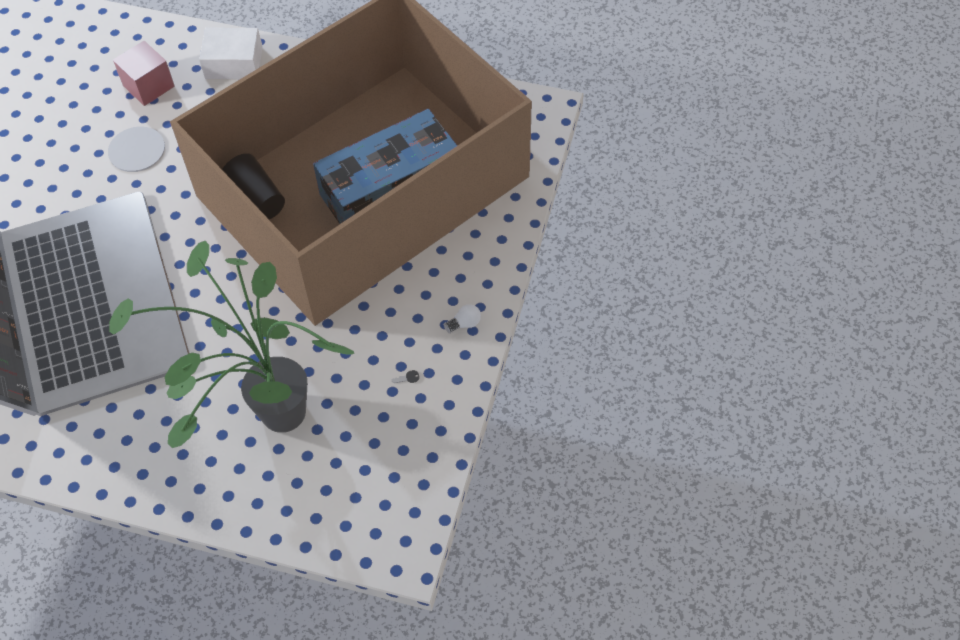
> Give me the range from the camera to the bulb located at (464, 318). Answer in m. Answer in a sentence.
The estimated depth of the bulb located at (464, 318) from the camera is 1.68 meters.
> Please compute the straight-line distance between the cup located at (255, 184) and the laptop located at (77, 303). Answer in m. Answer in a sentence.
Measured in 3D, the distance from the cup located at (255, 184) to the laptop located at (77, 303) is 0.30 meters.
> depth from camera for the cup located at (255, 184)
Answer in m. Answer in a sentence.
In camera coordinates, the cup located at (255, 184) has a depth of 1.76 meters.
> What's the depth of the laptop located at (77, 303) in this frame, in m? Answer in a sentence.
The laptop located at (77, 303) lies at roughly 1.72 meters from the camera.
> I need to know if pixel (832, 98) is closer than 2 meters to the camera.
nope
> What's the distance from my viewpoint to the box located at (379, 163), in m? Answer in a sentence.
The scene depth at the box located at (379, 163) is 1.76 meters.
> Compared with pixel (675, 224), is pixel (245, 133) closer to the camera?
yep
